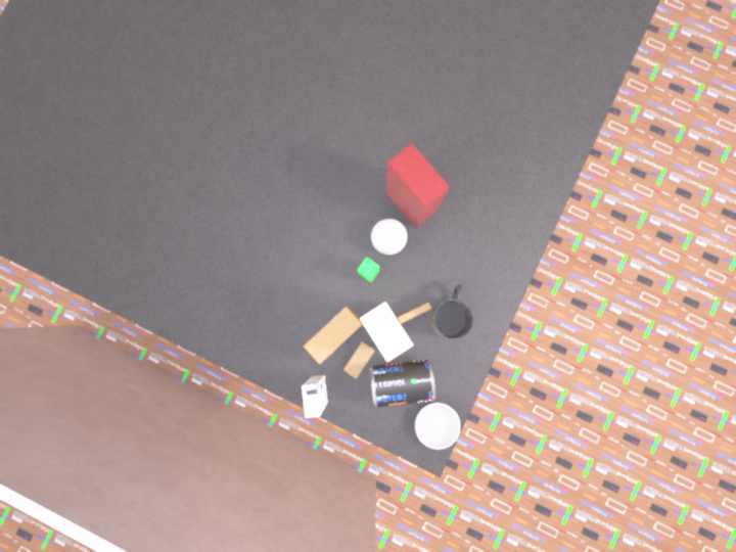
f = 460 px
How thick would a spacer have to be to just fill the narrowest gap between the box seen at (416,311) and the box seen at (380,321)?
0.6 cm
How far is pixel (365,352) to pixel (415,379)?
11.5 cm
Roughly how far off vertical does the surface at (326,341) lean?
90 degrees
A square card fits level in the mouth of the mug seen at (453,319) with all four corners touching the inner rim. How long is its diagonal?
6.8 cm
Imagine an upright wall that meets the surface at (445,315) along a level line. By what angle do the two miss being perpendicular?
0 degrees
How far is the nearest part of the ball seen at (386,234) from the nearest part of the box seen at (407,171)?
2.3 cm
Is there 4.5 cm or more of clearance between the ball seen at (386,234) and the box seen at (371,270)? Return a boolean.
false
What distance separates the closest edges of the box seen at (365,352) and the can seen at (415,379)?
1.5 cm
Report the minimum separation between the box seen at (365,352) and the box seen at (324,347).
2.3 cm
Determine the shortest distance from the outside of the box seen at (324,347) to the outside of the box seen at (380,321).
0.5 cm
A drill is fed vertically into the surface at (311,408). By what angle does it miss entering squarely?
0 degrees
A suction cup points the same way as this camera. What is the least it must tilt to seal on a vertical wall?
85 degrees
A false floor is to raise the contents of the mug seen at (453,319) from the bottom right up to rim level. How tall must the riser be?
6.0 cm
